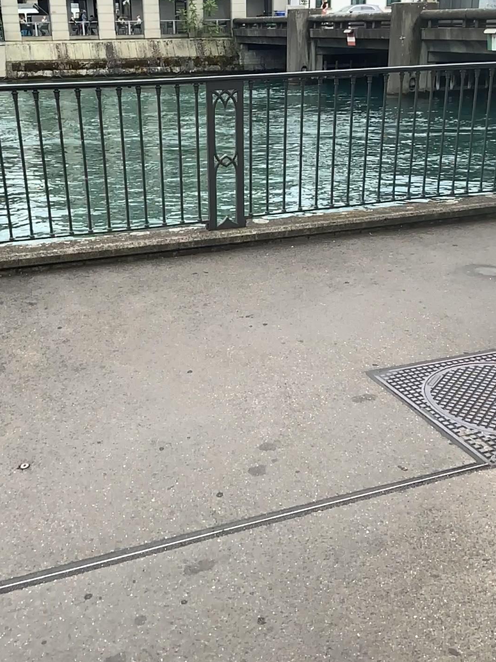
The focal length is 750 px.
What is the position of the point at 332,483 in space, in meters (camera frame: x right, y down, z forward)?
(0.27, 0.49, 2.47)

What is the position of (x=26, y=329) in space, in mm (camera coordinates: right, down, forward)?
(-1104, -7, 3709)

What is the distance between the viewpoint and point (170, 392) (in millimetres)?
3097

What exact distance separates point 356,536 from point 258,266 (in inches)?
99.2

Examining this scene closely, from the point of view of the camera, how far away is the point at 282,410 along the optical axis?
2948 millimetres

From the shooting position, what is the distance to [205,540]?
7.31ft

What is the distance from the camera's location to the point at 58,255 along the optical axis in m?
4.73

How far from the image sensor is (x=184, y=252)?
189 inches

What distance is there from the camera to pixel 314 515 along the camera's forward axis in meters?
2.32

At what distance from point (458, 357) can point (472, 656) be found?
1.67 m

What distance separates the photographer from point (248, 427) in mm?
2827

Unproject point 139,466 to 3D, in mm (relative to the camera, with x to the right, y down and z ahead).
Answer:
(-375, 463, 2595)

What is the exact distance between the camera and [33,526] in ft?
7.57

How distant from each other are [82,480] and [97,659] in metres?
0.76

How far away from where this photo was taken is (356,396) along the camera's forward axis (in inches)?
120

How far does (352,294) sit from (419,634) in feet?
7.81
